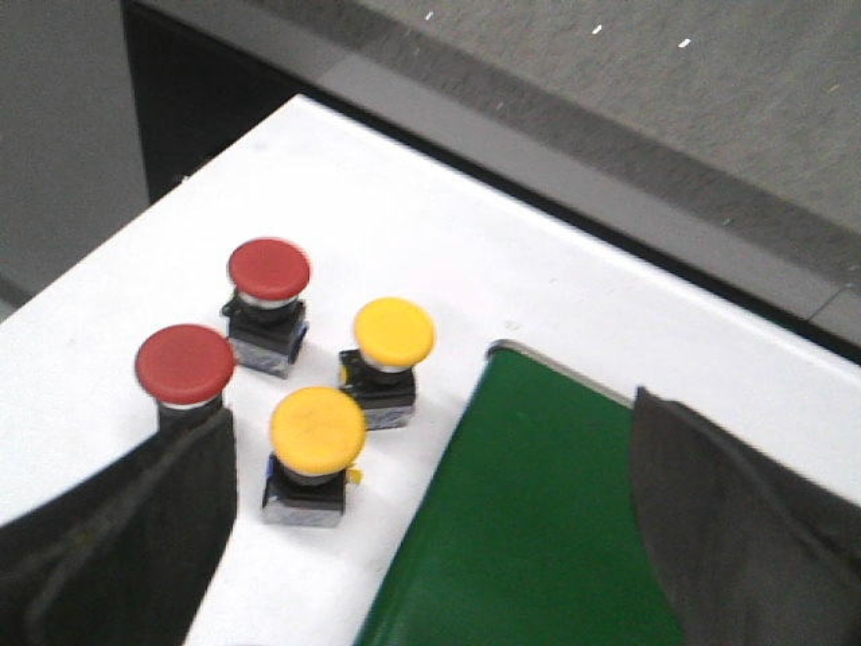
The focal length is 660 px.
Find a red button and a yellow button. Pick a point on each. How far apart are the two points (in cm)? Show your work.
Red button: at (183, 364), depth ≈ 26.5 cm
Yellow button: at (318, 427), depth ≈ 26.0 cm
Offset in the image plane ≈ 6.0 cm
Depth offset = 26.5 - 26.0 = 0.5 cm
Distance = sqrt(offset in the image plane^2 + depth offset^2) = sqrt(6.0^2 + 0.5^2) = 6.0 cm
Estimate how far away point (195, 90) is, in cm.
57.6
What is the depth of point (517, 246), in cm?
46.6
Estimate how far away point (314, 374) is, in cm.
35.9
